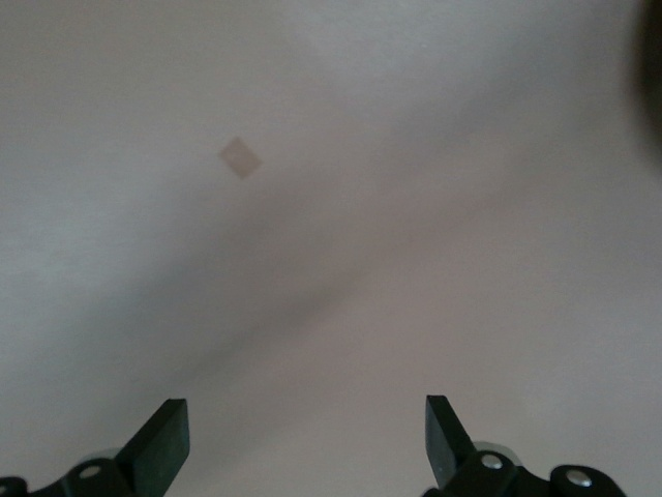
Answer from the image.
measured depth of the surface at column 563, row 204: 37.3 cm.
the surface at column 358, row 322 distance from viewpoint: 39.5 cm.
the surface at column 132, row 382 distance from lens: 40.0 cm.
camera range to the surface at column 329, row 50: 31.3 cm.
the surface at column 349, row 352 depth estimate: 40.6 cm.
